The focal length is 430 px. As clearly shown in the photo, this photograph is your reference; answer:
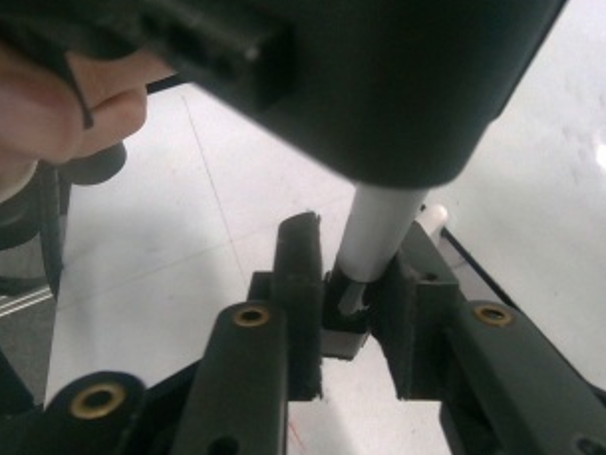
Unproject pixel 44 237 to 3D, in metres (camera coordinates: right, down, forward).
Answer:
(-0.174, 0.007, 0.292)

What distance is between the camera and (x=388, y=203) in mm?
81

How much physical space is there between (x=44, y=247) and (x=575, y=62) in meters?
0.314

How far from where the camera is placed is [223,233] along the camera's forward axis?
267mm

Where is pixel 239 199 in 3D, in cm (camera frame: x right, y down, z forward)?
(-4.2, -1.8, 28.8)

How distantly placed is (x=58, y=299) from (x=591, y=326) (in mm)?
265

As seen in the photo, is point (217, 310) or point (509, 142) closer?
point (509, 142)

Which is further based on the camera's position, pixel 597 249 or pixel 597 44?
pixel 597 44

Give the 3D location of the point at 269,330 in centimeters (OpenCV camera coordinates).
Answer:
(-0.6, 2.0, 8.3)

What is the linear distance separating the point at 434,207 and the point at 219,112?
0.803 ft

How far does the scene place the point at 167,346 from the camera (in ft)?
0.706

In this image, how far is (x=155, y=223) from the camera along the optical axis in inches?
11.30

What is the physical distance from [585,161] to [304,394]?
0.129m

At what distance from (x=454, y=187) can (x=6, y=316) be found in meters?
1.402

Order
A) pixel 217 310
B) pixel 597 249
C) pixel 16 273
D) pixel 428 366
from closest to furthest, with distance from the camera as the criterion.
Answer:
pixel 428 366
pixel 597 249
pixel 217 310
pixel 16 273

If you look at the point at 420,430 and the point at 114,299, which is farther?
the point at 114,299

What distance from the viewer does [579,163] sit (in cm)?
15.3

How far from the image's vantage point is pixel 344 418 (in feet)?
0.564

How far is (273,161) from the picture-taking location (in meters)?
0.310

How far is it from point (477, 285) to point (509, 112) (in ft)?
0.257

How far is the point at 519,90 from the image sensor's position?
0.180 metres

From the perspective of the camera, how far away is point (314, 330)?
0.313 ft

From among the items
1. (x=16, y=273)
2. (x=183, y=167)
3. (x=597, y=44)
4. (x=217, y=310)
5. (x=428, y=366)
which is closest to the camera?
(x=428, y=366)
